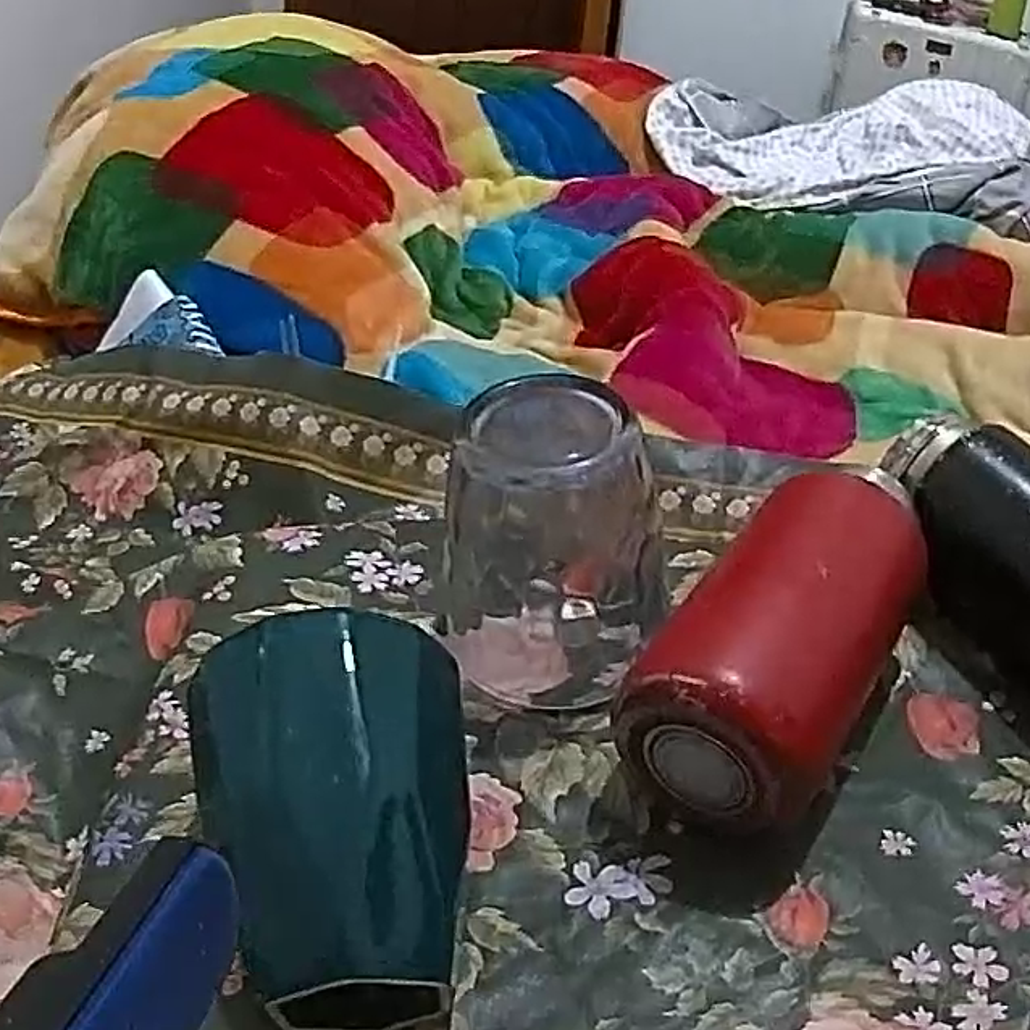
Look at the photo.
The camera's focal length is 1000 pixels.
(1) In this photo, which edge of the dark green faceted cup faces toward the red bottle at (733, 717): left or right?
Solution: Right.
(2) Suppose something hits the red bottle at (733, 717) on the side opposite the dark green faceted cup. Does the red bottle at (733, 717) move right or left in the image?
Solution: Left.
